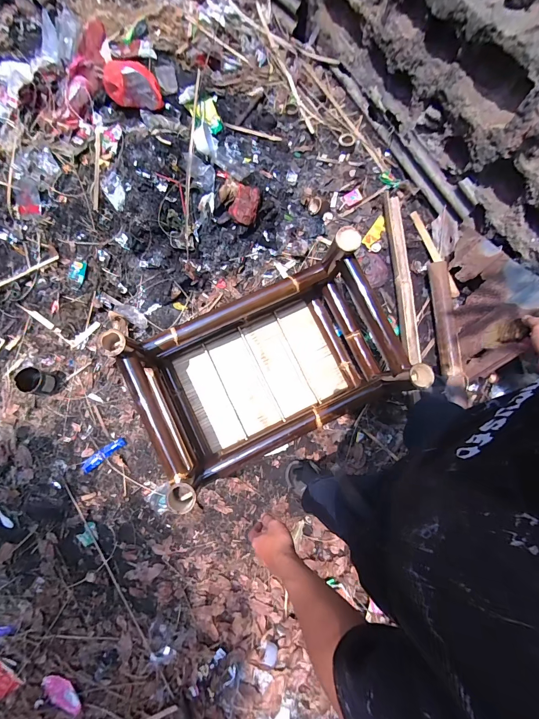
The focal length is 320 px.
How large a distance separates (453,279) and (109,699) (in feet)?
7.39

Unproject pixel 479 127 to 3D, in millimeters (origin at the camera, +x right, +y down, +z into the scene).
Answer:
(754, -833, 1203)

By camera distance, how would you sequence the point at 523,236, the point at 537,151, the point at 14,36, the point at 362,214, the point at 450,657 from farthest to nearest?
the point at 14,36
the point at 362,214
the point at 523,236
the point at 537,151
the point at 450,657

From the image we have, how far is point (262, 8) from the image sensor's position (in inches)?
71.86

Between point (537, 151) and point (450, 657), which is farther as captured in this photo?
point (537, 151)

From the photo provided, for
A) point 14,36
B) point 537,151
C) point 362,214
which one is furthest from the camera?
point 14,36

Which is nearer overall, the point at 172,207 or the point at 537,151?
the point at 537,151

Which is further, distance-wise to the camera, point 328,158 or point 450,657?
point 328,158

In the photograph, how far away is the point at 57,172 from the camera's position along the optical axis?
1378mm

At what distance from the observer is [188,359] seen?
1309 mm

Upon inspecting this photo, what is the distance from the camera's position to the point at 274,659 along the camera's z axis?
4.013 ft

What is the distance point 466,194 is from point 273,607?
185.0 centimetres

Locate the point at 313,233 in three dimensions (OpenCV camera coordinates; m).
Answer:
(0.197, -0.569, 1.479)

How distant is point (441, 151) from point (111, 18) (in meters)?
1.83

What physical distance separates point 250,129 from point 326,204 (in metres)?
0.59

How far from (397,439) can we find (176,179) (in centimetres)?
143.7

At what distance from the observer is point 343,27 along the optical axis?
1.59m

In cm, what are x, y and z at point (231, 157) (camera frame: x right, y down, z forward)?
(-17.8, -92.3, 149.6)

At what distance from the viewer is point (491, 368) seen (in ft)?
4.46

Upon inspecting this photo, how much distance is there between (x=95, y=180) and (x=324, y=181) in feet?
3.35

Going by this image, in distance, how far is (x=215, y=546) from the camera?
1.31 metres

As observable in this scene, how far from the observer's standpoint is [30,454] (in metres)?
1.28

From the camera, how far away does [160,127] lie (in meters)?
1.34
